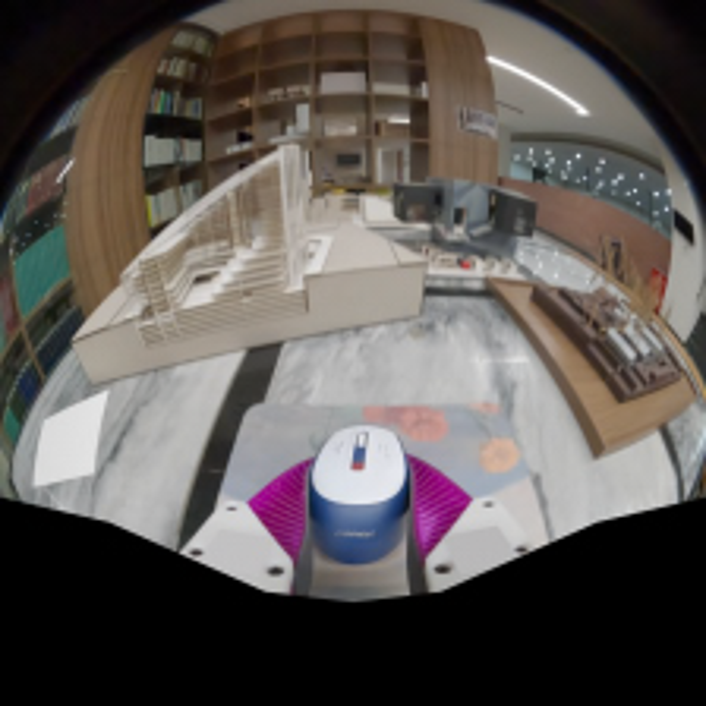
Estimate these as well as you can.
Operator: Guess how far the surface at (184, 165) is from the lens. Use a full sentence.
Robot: Measured from the camera, the surface at (184, 165) is 168.2 centimeters away.
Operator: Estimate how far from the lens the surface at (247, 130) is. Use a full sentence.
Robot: Measured from the camera, the surface at (247, 130) is 271.4 centimeters away.
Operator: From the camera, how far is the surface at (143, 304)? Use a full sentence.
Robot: From the lens, the surface at (143, 304) is about 27.8 centimeters away.
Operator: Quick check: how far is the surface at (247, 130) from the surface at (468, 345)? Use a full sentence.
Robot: Measured point to point, the surface at (247, 130) and the surface at (468, 345) are 428.2 centimeters apart.
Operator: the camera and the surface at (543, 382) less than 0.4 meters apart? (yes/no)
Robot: yes
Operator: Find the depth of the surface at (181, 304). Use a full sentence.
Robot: From where the picture was taken, the surface at (181, 304) is about 29.4 centimeters away.
